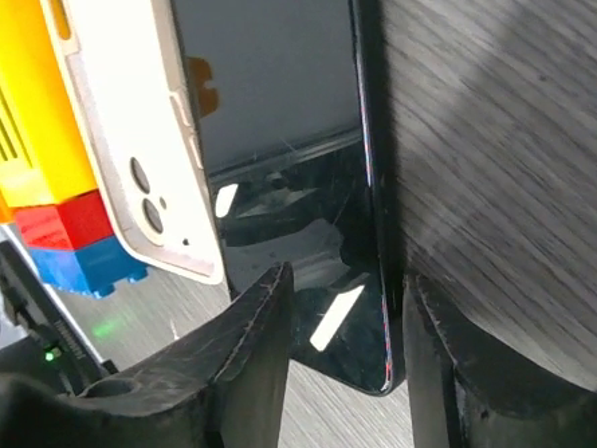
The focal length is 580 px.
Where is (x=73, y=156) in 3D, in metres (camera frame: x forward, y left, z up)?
(0.243, 0.090, 0.027)

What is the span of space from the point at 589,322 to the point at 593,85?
5.0cm

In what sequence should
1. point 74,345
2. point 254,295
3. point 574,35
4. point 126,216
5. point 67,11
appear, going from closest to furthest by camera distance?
point 574,35 → point 254,295 → point 67,11 → point 126,216 → point 74,345

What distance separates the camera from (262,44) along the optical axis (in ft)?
0.501

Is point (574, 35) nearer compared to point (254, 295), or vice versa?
point (574, 35)

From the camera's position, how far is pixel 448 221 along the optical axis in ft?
0.440

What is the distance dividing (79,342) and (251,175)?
28.3 cm

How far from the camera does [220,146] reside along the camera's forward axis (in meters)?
0.180

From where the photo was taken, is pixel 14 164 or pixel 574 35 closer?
pixel 574 35

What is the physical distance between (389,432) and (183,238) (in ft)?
0.346

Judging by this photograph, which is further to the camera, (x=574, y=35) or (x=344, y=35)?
(x=344, y=35)

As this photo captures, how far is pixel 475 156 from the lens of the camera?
0.122 meters

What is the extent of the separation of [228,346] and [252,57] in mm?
90

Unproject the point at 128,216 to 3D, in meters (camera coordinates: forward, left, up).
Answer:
(0.253, 0.071, 0.003)

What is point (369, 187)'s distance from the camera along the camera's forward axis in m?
0.141

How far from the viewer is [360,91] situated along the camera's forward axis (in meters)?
0.133

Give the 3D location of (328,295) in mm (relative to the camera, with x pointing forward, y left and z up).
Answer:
(168, -9, -21)

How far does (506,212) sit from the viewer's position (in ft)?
0.399

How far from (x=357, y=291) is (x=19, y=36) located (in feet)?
0.544

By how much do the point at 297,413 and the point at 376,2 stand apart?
0.158 meters

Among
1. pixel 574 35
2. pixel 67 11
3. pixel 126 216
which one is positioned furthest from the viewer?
pixel 126 216

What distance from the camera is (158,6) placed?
0.175m

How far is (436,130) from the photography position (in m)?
0.127
